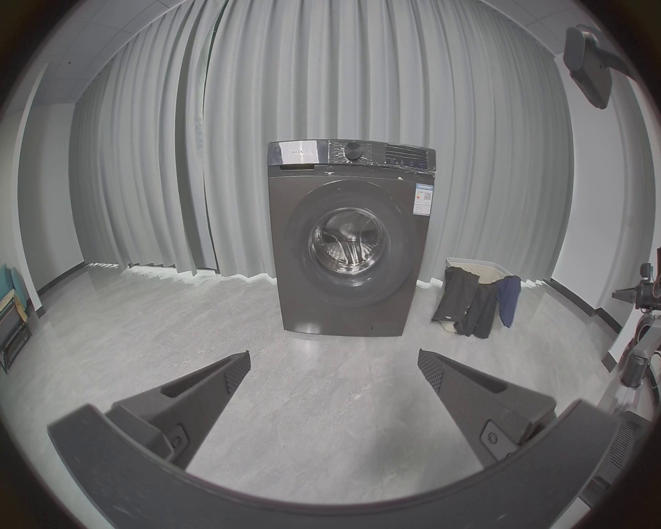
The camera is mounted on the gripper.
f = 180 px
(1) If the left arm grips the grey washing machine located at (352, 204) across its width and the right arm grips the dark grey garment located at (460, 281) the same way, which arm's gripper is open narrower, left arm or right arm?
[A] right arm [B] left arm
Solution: [A] right arm
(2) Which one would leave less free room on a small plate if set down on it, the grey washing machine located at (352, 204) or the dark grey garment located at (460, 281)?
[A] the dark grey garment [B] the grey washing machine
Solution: [B] the grey washing machine
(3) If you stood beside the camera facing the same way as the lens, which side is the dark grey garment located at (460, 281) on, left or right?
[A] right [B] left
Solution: [A] right
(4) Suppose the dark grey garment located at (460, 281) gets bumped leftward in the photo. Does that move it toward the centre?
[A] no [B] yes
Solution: [B] yes
